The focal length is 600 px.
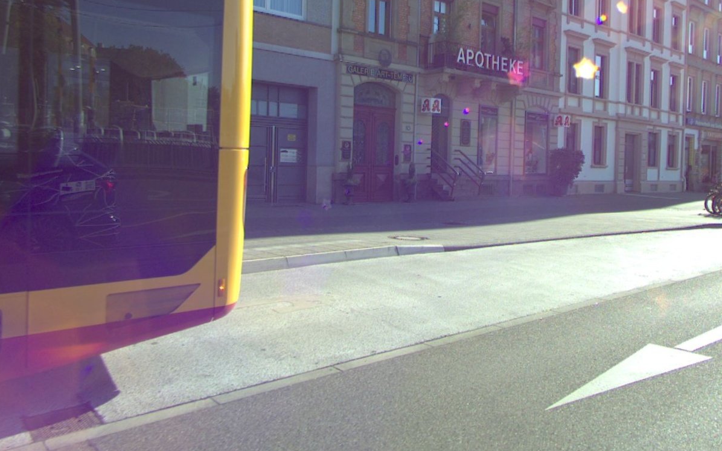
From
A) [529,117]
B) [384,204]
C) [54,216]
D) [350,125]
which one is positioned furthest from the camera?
[529,117]

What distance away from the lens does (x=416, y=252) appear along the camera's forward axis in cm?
940

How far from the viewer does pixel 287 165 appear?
61.5 ft

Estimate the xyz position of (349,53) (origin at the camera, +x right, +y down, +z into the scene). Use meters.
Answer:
(-0.37, -5.28, 18.72)

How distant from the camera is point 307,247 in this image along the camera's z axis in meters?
8.65

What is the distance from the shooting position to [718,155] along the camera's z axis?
4070cm

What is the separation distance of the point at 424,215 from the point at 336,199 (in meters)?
4.17

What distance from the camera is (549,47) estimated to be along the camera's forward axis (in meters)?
26.1

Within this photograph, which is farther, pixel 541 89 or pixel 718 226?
pixel 541 89

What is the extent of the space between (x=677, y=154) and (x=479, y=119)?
19125mm

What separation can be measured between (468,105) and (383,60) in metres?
4.95

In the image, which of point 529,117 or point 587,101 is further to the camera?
point 587,101

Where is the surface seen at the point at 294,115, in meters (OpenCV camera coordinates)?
(-2.09, -3.37, 18.75)

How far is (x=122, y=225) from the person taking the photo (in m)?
3.90

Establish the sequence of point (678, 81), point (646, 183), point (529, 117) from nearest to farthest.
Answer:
point (529, 117) < point (646, 183) < point (678, 81)

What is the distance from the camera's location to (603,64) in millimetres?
29857

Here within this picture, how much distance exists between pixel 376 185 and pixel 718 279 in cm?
1325

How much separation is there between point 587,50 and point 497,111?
780cm

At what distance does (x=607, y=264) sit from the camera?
921cm

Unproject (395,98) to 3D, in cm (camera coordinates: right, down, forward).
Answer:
(123, -430, 2084)

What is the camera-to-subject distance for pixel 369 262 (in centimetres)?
838

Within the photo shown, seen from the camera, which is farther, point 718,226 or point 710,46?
point 710,46

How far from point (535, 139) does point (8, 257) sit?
2592 cm
